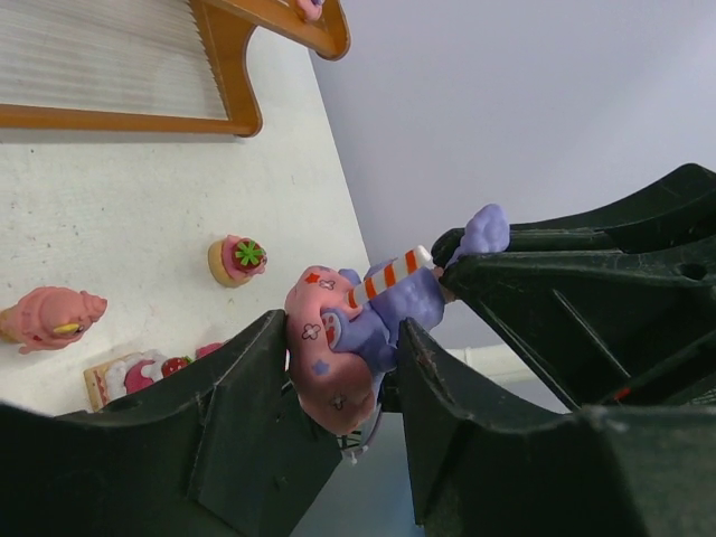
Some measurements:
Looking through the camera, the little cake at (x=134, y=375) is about 31 centimetres away.
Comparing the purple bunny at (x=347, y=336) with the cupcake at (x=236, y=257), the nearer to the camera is the purple bunny.
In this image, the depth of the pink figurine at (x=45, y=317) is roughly 24 centimetres.
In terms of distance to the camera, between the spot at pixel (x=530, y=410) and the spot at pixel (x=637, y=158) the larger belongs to the spot at pixel (x=637, y=158).
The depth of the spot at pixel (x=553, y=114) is 75 centimetres.
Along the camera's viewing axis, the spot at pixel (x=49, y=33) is 34 centimetres out.
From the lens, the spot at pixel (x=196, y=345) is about 42 centimetres away.
